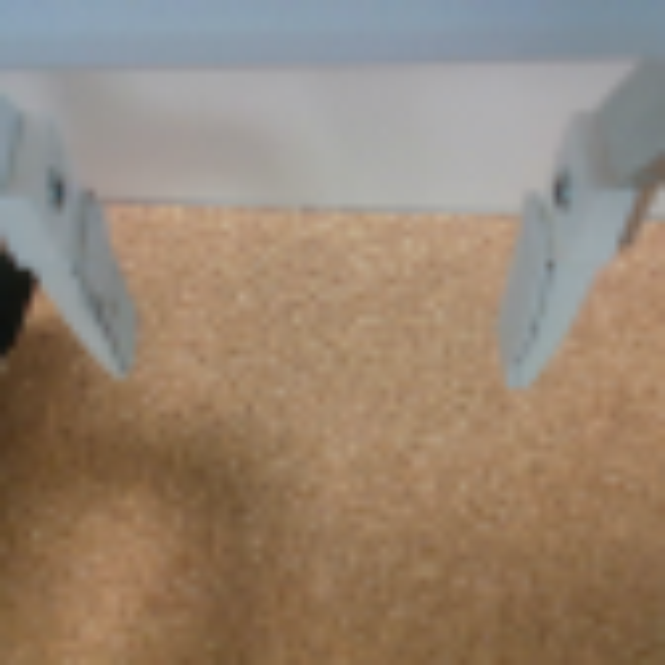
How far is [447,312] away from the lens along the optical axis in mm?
378

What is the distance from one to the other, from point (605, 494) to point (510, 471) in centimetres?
3.6

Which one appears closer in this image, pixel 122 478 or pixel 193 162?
pixel 122 478

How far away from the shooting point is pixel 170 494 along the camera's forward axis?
328 mm

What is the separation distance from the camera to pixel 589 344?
364 mm

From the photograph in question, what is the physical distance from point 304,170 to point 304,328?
0.263 ft

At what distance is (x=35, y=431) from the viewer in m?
0.350

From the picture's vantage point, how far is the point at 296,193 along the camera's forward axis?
414 millimetres

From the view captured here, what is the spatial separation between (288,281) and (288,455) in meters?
0.094

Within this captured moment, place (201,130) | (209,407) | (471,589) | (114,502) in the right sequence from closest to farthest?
(471,589), (114,502), (209,407), (201,130)

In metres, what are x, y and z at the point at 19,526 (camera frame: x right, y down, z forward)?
(-0.123, 0.074, 0.323)

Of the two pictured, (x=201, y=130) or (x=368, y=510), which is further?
(x=201, y=130)

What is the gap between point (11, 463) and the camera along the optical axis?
341mm

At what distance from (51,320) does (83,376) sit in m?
0.038

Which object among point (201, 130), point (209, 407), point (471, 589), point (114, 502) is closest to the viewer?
point (471, 589)

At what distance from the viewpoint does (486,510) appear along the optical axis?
31.9cm

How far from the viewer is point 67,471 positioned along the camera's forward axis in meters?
0.337

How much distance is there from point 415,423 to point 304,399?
0.048 metres

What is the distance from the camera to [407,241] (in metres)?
0.407

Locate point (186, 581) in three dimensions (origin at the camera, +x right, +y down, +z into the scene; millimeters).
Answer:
(-57, 91, 307)

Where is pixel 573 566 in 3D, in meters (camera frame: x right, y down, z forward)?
(0.085, 0.085, 0.305)

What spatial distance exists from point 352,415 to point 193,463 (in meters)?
0.067

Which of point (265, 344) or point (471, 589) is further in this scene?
point (265, 344)
